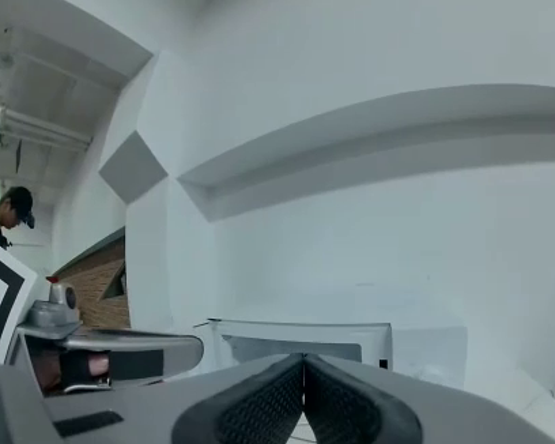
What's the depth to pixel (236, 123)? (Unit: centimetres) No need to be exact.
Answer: 62 cm.
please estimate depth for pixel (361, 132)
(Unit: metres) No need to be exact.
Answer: 0.55 m.
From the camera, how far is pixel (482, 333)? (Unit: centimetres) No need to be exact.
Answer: 31 cm.
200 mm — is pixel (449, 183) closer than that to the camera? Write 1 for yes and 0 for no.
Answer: 0
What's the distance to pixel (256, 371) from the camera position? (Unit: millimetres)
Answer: 80 mm.
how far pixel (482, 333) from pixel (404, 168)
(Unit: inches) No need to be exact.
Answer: 19 in.
